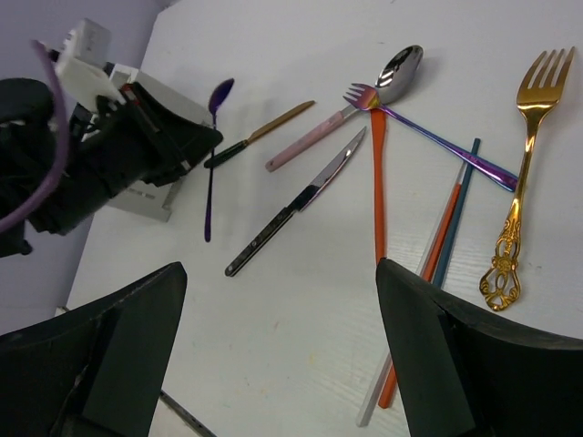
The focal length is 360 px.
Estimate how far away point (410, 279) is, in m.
0.12
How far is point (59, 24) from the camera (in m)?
0.72
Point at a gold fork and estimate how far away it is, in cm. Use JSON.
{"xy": [523, 173], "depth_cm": 24.9}
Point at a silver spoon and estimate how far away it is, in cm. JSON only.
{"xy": [401, 66], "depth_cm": 32.3}
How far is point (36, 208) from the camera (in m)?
0.28
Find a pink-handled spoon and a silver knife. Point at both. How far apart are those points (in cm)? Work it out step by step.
Pink-handled spoon: pixel (306, 146), depth ≈ 40.4 cm
Silver knife: pixel (295, 203), depth ≈ 39.2 cm
Difference across the image ≈ 6.6 cm
Depth difference = 40.4 - 39.2 = 1.2 cm
Straight-line distance = √(difference across the image² + depth difference²) = √(6.6² + 1.2²) = 6.7 cm
